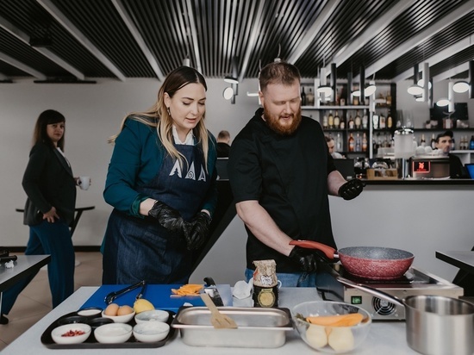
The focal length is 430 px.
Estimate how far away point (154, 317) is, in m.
1.264
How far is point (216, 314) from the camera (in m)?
1.143
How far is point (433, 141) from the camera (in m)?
8.391
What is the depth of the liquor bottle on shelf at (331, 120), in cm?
819.5
